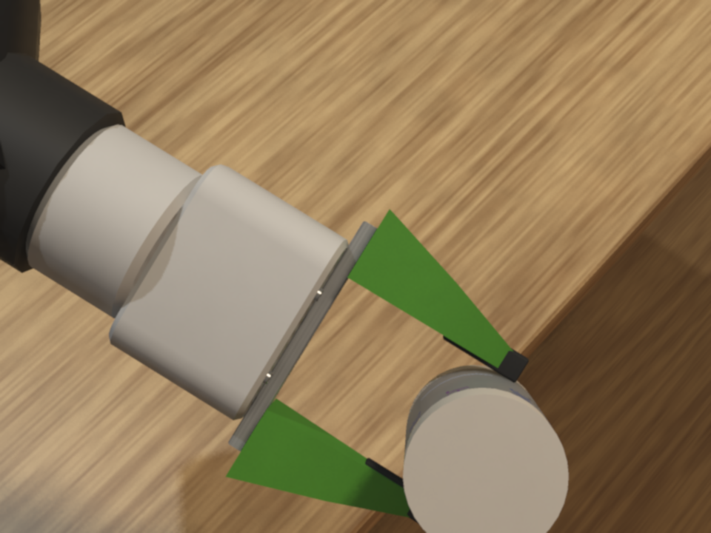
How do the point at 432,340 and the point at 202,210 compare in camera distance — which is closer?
the point at 202,210

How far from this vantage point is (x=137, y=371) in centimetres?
70.4

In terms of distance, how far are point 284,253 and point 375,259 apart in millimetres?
32

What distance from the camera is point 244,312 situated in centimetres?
39.9

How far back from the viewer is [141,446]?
0.680 metres

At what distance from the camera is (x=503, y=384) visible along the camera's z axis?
0.391m

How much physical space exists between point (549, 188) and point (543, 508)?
0.432 m

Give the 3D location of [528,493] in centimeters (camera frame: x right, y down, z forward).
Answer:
(5.4, 7.0, 35.9)

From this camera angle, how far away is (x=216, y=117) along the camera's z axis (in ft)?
2.625

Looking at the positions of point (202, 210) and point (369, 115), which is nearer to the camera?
point (202, 210)

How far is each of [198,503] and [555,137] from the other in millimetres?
341

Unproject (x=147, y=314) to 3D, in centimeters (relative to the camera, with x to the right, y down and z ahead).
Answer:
(-7.2, 1.7, 40.1)

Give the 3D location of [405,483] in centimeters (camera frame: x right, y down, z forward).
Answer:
(1.6, 6.8, 36.1)

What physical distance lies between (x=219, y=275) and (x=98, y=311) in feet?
1.136

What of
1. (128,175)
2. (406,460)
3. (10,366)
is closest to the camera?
(406,460)

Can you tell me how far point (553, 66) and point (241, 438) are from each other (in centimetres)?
48.4

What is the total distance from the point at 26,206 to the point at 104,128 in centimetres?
4.2

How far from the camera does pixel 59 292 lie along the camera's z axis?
73.2 cm

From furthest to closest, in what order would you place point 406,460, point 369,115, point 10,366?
point 369,115
point 10,366
point 406,460

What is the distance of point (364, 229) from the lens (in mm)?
413

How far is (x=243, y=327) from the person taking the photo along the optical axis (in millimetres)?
399

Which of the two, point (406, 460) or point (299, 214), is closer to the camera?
point (406, 460)

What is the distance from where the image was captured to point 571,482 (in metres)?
1.323
